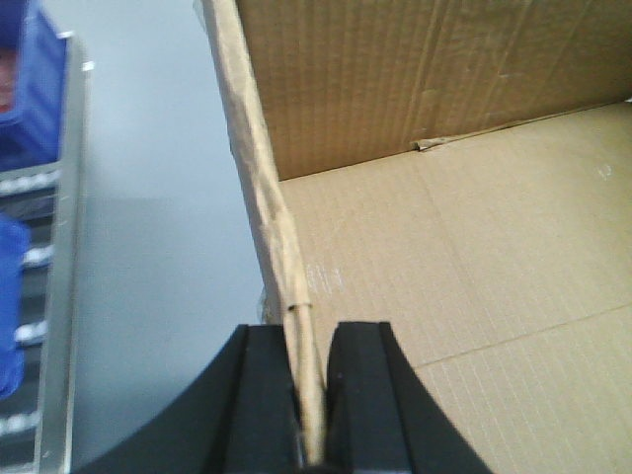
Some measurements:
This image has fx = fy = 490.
* **point column 553, row 228 distance to camera:** 319 millimeters
* **point column 553, row 228–point column 380, row 263 distance:** 115 millimeters
* **excess range of point column 408, row 238 relative to point column 344, row 328:** 209 millimeters
* **more remote of point column 286, row 277 and point column 290, row 95:** Point column 290, row 95
* **point column 295, row 69 distance from lens:** 259 millimeters
* **depth reading for point column 380, row 263:** 310 millimeters
